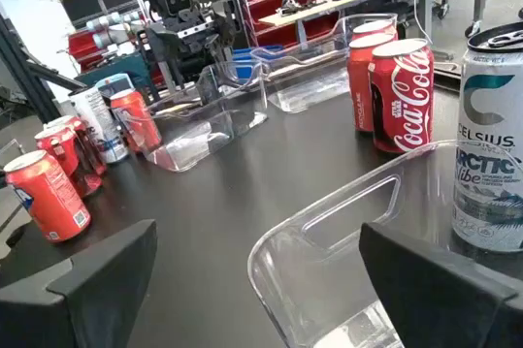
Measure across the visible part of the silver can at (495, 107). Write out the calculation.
Real size ≈ 16.1 cm
Edges: (495, 28), (495, 250)
Size in pixels = 250 − 28 = 222 px
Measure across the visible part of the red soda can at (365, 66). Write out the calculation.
Real size ≈ 10.9 cm
Edges: (354, 116), (373, 34)
Size in pixels = √((373 − 354)² + (116 − 34)²) = 84 px
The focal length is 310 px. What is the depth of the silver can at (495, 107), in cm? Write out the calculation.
Distance = focal length × real size / size in pixels = 310 × 16.1 / 222 = 22.5 cm
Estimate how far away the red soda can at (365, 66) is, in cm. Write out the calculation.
Distance = focal length × real size / size in pixels = 310 × 10.9 / 84 = 40.2 cm
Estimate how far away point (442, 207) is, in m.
0.288
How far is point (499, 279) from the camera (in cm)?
6.3
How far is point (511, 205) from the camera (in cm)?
21.2
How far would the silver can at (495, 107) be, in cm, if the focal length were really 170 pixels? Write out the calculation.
Distance = focal length × real size / size in pixels = 170 × 16.1 / 222 = 12.3 cm
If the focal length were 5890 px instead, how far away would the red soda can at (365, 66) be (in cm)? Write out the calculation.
Distance = focal length × real size / size in pixels = 5890 × 10.9 / 84 = 764.3 cm
